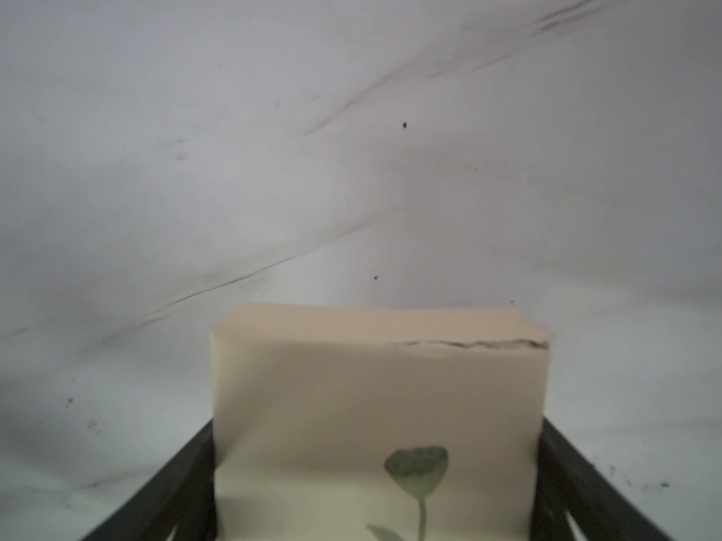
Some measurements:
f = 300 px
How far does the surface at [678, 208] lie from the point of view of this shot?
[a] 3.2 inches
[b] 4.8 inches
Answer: [b]
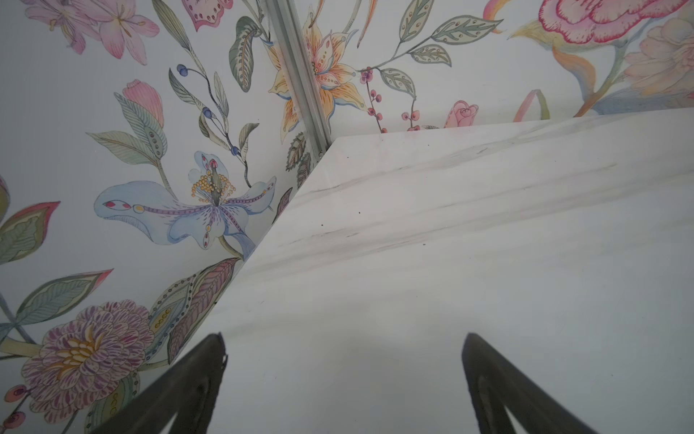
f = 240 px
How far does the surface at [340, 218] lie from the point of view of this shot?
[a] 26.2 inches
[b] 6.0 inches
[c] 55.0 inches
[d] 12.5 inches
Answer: [d]
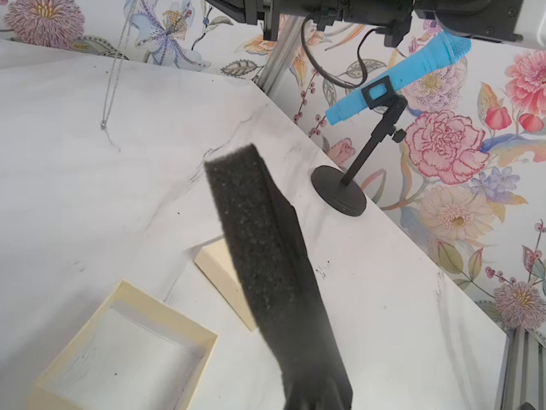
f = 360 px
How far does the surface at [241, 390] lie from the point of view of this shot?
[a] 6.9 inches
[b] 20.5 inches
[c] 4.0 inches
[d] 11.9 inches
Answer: [d]
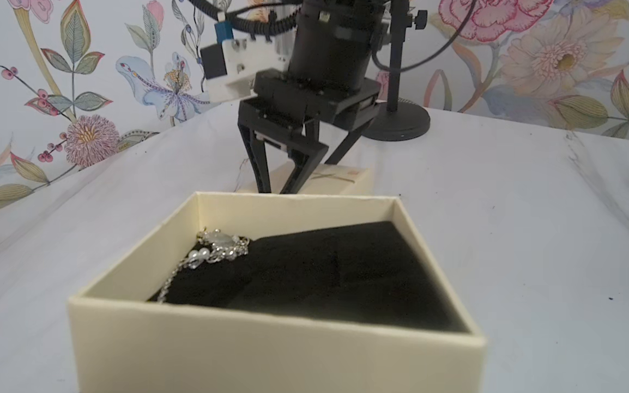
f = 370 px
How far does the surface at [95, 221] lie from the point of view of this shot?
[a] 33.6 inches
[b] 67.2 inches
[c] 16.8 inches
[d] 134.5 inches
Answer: [c]
